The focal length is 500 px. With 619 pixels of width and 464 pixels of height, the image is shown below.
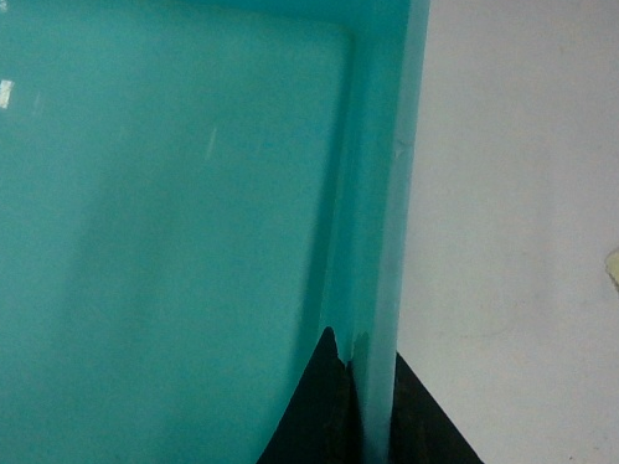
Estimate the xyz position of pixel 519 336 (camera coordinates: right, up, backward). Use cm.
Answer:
(7.7, -3.8, -18.3)

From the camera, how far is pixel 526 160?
0.214 meters

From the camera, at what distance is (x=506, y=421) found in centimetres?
17.3

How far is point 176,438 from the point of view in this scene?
0.543 ft

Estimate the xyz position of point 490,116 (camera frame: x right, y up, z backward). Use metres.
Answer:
(0.081, 0.052, -0.223)

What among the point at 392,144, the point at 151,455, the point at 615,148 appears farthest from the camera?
the point at 615,148

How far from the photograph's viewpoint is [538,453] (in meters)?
0.171

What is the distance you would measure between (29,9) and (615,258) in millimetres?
265

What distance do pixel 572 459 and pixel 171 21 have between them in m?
0.228

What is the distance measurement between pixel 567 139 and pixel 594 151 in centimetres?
1.3

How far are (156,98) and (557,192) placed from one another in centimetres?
17.0

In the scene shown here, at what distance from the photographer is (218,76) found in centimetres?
20.8

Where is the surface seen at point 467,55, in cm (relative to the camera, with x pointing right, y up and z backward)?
(7.4, 8.3, -23.3)

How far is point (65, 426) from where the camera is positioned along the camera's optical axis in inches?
6.59

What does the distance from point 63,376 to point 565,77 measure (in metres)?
0.244

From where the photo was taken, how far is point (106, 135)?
0.199m

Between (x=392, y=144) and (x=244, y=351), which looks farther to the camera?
(x=244, y=351)

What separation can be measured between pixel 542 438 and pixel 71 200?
191mm

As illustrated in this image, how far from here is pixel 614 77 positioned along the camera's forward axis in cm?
23.2

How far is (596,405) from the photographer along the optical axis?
0.177m

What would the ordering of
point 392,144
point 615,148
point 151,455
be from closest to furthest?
1. point 392,144
2. point 151,455
3. point 615,148
